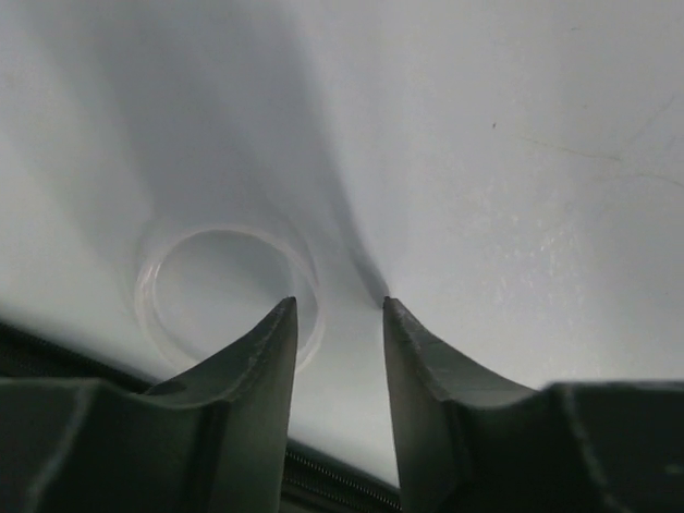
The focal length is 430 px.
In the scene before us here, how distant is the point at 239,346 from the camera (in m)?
0.101

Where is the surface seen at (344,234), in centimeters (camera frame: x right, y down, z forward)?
(0.1, -0.8, 15.0)

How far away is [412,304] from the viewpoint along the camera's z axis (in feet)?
0.519

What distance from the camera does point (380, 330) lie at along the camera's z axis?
0.163 metres

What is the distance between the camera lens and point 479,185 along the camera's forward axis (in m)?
0.141

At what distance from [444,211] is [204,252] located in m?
0.087

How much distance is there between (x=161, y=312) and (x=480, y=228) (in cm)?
12.3

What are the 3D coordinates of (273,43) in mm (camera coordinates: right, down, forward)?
(-21, -65, 129)

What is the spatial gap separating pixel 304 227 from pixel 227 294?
41 mm

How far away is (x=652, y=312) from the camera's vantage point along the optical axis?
0.507 feet

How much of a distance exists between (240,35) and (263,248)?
0.069 metres

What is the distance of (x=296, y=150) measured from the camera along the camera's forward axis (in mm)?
140

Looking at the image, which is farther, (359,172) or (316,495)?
(316,495)

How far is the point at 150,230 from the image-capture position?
153mm

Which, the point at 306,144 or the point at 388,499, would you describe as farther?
the point at 388,499

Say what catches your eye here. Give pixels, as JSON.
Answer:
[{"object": "clear round lid", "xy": [168, 289]}]

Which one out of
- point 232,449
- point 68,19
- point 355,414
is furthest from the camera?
point 355,414

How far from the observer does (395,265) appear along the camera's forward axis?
15.3 cm
